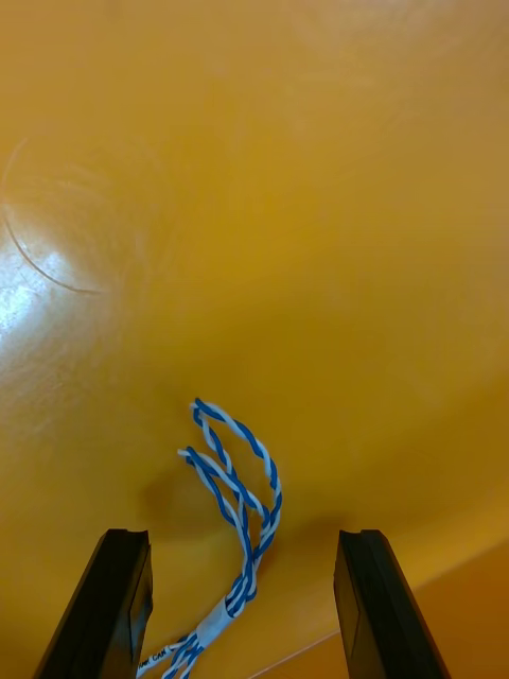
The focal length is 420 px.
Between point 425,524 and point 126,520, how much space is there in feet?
0.26

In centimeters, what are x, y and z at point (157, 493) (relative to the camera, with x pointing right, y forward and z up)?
(-2.3, 10.7, -4.0)

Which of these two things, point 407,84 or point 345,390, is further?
point 345,390

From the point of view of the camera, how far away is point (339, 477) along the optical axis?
0.10 m

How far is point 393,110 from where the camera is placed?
0.07 metres

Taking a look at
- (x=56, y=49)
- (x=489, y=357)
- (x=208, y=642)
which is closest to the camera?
(x=56, y=49)

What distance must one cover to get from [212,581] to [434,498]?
0.07m

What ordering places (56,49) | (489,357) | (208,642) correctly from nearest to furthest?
1. (56,49)
2. (489,357)
3. (208,642)

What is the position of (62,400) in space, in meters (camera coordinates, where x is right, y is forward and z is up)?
(-0.042, 0.097, -0.014)

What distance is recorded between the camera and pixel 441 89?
0.07 m

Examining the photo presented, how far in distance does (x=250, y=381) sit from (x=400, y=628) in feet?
0.18

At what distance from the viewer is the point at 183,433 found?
100mm

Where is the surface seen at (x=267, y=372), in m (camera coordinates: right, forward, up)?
(0.005, 0.094, -0.008)

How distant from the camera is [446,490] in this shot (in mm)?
107

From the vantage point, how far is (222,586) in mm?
121

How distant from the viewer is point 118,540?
9.4 centimetres

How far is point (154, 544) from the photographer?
0.375 ft

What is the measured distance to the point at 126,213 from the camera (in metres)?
0.08

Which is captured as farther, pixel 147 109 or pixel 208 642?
pixel 208 642

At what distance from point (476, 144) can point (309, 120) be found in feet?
0.10

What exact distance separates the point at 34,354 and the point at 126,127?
0.169 feet

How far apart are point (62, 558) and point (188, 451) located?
0.05 metres

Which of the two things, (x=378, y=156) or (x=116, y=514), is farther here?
(x=116, y=514)
